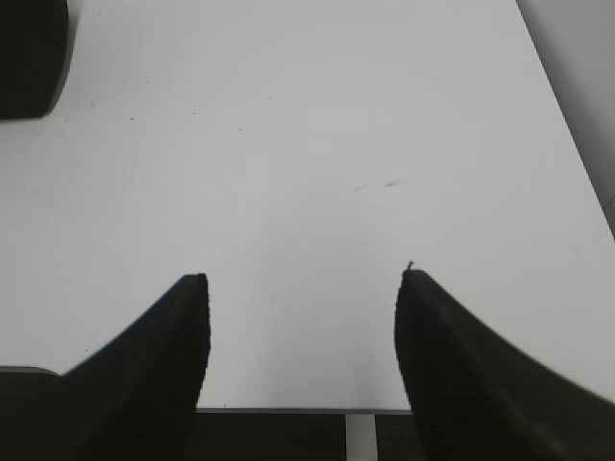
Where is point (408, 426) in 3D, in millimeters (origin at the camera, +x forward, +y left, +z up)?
(306, -64, -138)

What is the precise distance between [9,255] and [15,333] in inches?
2.41

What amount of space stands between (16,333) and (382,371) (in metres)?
0.244

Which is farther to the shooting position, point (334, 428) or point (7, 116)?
point (7, 116)

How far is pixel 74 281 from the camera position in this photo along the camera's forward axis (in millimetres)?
336

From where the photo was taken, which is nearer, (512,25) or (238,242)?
(238,242)

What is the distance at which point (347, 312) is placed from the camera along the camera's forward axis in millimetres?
334

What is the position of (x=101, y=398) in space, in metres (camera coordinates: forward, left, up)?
(0.069, 0.030, -0.027)

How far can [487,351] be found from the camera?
8.2 cm

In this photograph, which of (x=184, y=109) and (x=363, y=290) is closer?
(x=363, y=290)

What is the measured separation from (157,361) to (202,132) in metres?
0.353

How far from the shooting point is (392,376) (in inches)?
12.33

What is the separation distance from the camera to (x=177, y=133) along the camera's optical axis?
41.1 cm

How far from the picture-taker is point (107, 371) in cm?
7.6

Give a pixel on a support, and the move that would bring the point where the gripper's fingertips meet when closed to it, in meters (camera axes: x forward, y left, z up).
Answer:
[360,437], offset (0.189, -0.035, -0.121)

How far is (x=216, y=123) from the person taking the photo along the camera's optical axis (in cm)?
41.9

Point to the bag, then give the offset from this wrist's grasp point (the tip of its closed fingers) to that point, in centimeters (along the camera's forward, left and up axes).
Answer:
(29,57), offset (27.0, 22.9, 15.4)

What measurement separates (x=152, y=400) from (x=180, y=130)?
362 mm

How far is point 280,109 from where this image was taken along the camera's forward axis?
1.416ft
